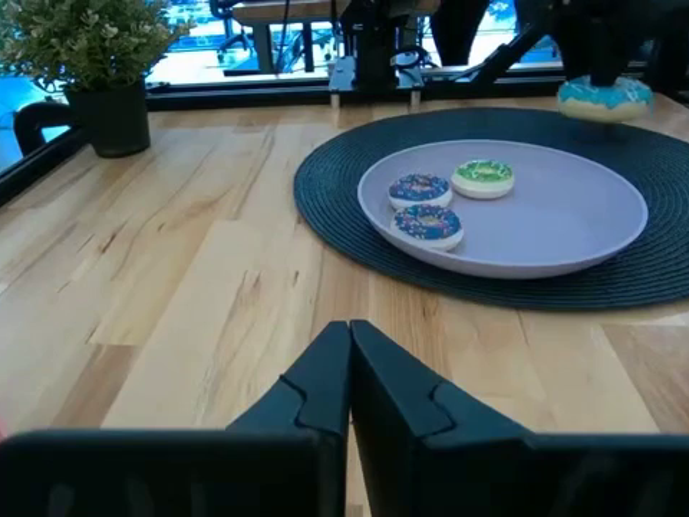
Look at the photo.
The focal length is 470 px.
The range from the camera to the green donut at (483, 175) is 38.6 centimeters.
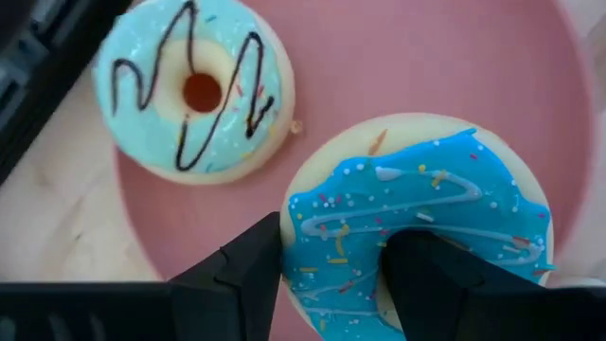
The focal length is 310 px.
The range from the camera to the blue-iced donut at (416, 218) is 8.1 centimeters.
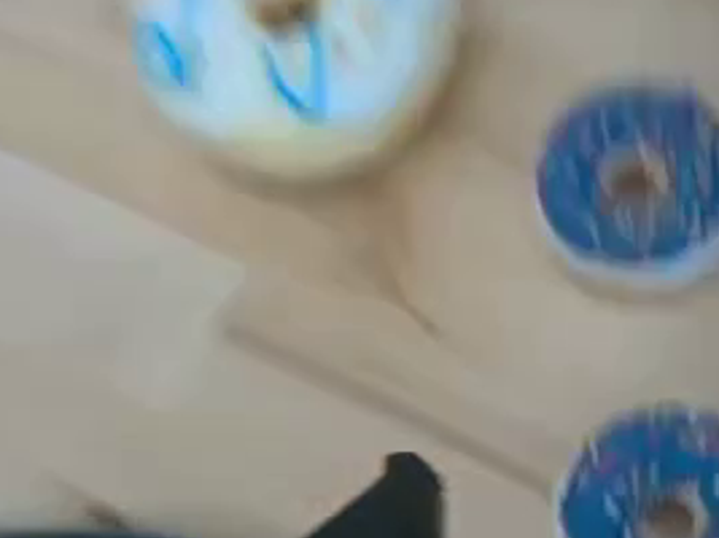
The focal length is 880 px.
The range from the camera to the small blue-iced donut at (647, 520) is 17.6 centimeters.
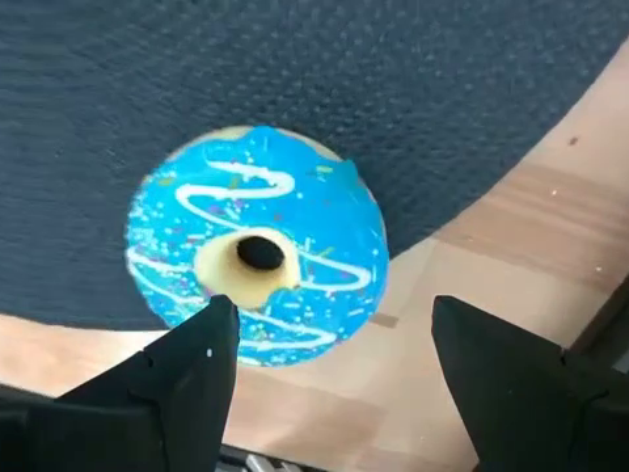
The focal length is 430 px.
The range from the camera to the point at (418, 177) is 13.8 centimeters.
